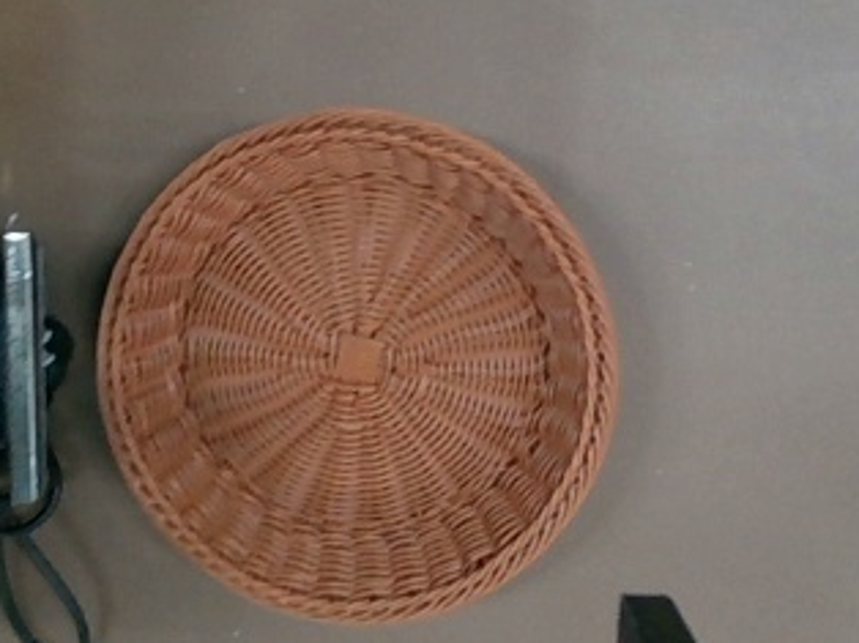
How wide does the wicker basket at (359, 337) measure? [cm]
~28.8 cm

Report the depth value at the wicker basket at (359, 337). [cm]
~62.8 cm

